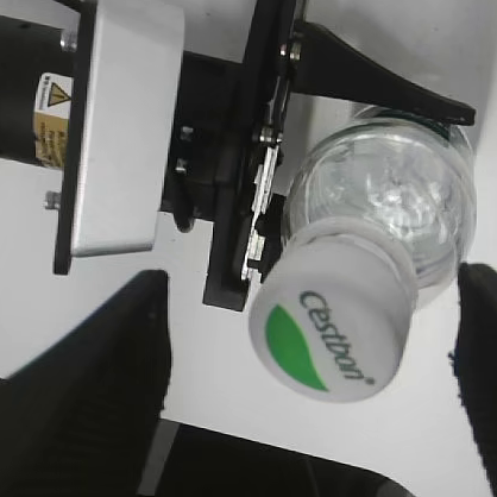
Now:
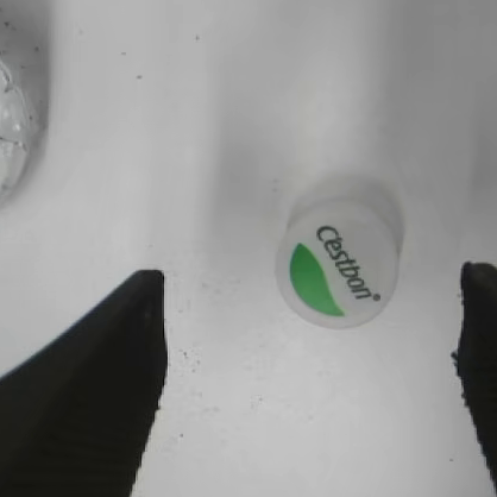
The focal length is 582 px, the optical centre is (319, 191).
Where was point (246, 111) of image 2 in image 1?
out of view
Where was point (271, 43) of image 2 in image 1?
out of view
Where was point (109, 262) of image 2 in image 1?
[492, 264]
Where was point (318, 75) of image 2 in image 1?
out of view
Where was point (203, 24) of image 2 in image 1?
out of view
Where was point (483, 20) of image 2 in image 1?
out of view
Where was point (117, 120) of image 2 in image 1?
out of view
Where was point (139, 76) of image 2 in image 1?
out of view
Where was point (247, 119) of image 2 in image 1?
out of view
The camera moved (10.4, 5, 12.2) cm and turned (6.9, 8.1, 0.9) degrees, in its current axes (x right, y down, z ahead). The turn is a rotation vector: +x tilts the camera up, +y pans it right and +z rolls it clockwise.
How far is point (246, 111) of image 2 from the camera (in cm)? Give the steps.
Same point in image 1: out of view, so can't triangulate
Estimated depth ≈ 15.3 cm
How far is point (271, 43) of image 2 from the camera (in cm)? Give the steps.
Same point in image 1: out of view, so can't triangulate
Estimated depth ≈ 14.9 cm
